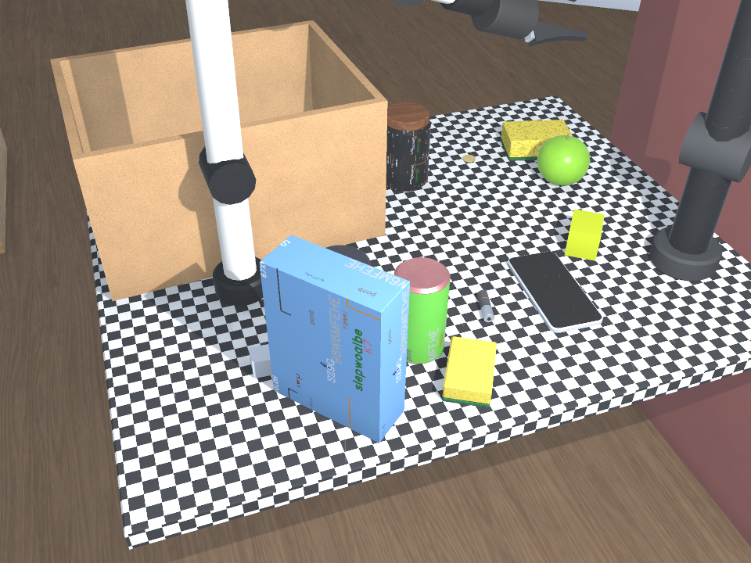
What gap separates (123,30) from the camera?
11.215 feet

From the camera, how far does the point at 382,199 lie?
1126 mm

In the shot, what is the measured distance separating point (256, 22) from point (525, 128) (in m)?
2.46

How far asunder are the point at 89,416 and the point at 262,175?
0.97 metres

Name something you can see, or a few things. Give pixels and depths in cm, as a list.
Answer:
- sponge [469,372]: 91.6 cm
- block [584,234]: 110.4 cm

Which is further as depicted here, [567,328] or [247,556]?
[247,556]

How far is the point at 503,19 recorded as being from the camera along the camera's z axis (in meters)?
0.89

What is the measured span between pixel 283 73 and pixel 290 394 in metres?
0.59

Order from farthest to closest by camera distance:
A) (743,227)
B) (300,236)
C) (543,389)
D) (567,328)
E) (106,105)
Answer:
(743,227)
(106,105)
(300,236)
(567,328)
(543,389)

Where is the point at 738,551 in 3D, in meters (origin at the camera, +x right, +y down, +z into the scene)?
(0.696, 0.518, 1.492)

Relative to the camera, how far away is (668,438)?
5.529 ft

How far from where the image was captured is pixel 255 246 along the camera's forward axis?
108.9 centimetres

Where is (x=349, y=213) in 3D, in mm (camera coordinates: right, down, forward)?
(-38, -98, 1118)

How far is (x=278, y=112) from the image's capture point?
4.275ft

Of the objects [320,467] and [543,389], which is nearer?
[320,467]

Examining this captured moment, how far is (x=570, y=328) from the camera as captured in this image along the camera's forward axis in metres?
1.01

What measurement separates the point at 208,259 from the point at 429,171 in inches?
16.86

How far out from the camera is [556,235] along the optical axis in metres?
1.17
